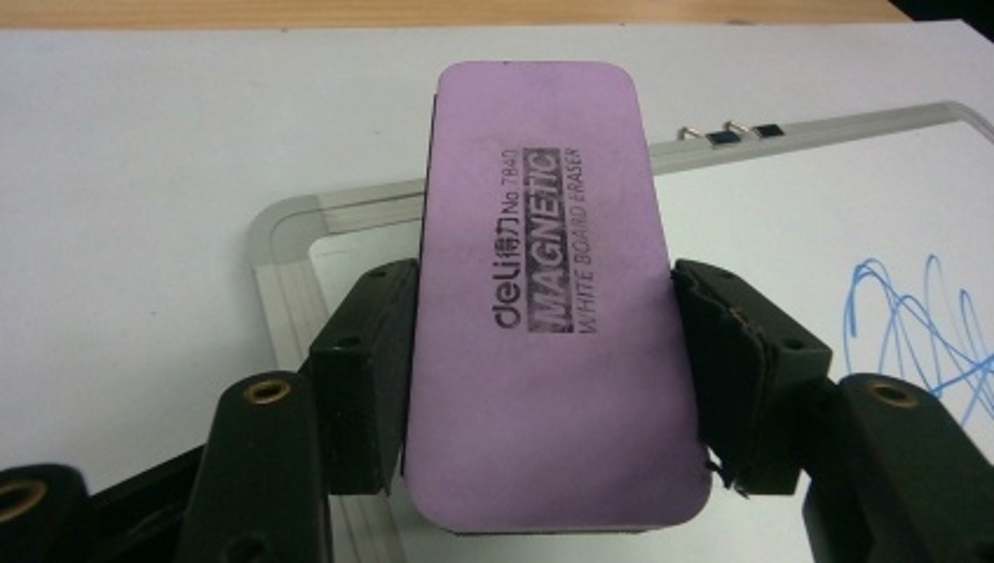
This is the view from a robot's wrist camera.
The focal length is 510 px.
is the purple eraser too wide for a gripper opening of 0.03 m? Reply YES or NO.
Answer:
YES.
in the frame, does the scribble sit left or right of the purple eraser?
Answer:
Right.
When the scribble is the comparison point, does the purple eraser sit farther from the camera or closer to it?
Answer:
Closer.
